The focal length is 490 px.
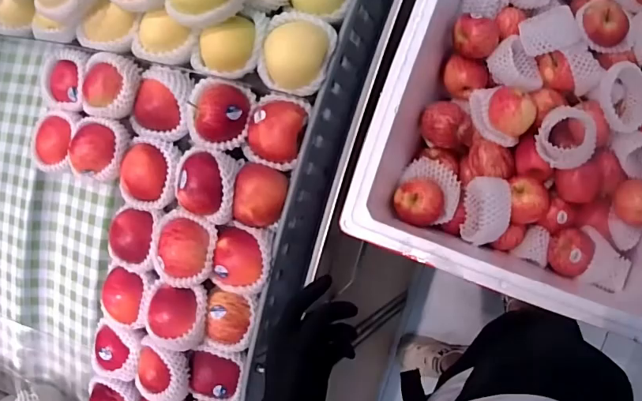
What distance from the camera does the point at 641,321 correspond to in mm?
504

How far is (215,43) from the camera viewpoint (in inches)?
22.32

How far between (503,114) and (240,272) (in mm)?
426

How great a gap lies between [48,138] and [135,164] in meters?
0.157

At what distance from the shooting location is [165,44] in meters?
0.571

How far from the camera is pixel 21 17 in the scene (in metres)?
0.583

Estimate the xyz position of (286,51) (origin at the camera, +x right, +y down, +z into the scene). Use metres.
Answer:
(-0.046, -0.176, 0.562)

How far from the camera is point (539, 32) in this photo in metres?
0.648

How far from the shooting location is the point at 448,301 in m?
1.464

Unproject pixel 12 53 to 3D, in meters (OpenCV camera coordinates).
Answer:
(-0.529, -0.252, 0.677)

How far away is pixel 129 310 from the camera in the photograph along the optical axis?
628 mm

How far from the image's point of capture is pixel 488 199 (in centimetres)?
67.0

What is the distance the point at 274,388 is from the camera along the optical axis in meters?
0.431

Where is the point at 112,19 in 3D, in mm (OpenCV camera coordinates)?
(-275, -232, 558)
